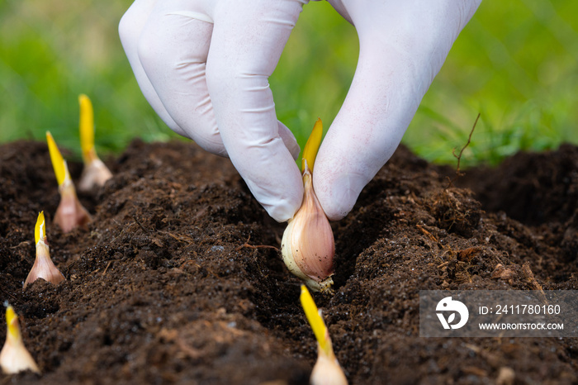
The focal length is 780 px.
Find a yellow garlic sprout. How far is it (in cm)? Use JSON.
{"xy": [310, 230], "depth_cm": 25.7}
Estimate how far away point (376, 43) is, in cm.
25.9
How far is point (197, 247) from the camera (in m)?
0.26
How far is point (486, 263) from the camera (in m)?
0.25
